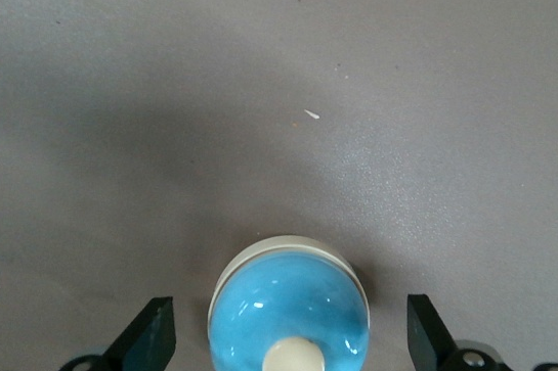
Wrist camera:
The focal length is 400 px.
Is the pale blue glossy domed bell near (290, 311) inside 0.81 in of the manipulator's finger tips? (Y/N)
N

